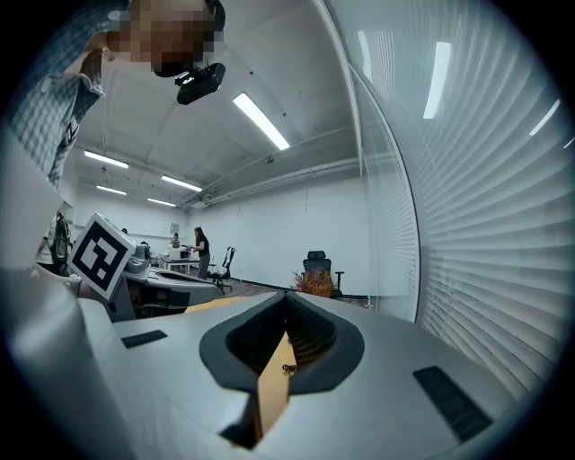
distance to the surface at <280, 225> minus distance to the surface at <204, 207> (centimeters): -200
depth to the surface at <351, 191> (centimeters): 262
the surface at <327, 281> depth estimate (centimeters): 65
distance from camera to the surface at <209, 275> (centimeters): 278
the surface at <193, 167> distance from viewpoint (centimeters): 350
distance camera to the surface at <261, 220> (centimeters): 367
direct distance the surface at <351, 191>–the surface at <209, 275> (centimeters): 364
